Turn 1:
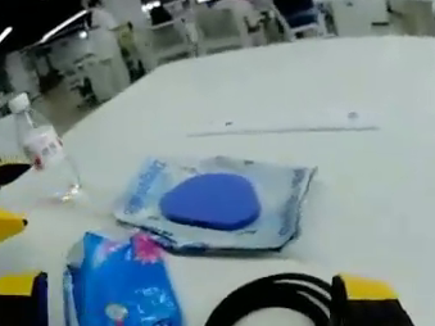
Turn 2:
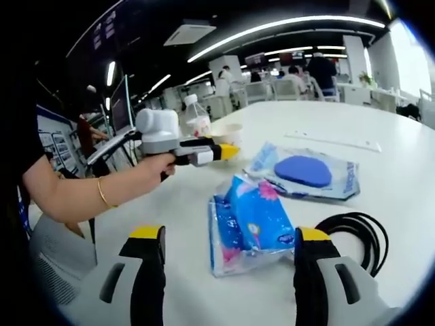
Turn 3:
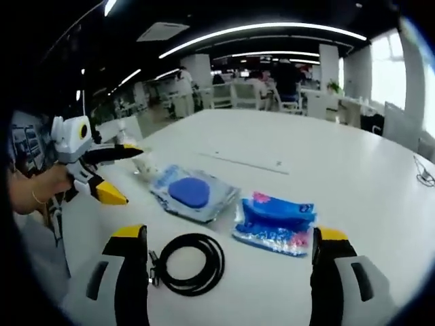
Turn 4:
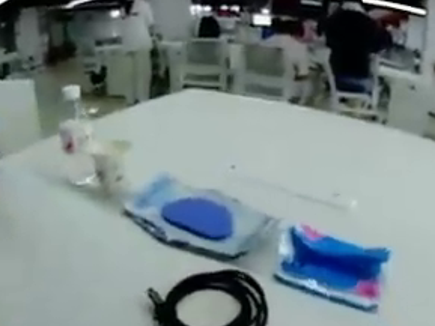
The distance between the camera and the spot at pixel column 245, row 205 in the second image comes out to 19.1 centimeters.
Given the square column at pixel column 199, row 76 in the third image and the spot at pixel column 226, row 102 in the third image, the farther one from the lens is the square column at pixel column 199, row 76 in the third image.
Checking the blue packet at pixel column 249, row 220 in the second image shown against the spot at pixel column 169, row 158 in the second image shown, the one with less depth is the blue packet at pixel column 249, row 220 in the second image shown.
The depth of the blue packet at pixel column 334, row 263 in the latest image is 34.6 centimeters.
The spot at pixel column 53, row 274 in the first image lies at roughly 24.7 centimeters from the camera.
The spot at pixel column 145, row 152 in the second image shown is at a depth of 20.9 centimeters.
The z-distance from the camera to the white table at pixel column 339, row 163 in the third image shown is 34.4 centimeters.
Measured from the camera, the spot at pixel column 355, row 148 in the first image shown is 30.1 centimeters away.
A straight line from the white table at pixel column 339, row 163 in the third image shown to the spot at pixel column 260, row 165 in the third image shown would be 26.3 centimeters long.
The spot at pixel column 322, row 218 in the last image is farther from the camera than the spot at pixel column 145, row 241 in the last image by 6.1 centimeters.
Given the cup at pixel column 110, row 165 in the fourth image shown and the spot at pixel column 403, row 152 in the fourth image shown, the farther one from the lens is the spot at pixel column 403, row 152 in the fourth image shown.
